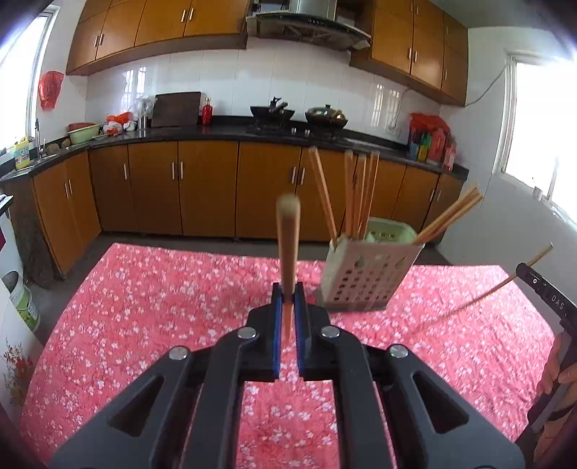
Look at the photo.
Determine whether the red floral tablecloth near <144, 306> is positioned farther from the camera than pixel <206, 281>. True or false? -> false
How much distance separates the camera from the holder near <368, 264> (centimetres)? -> 28.7 cm
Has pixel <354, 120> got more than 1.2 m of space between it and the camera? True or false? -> true
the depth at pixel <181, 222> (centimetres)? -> 140.0 cm
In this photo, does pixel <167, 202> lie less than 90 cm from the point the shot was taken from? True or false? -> false
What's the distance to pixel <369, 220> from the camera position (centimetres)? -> 31.9 cm
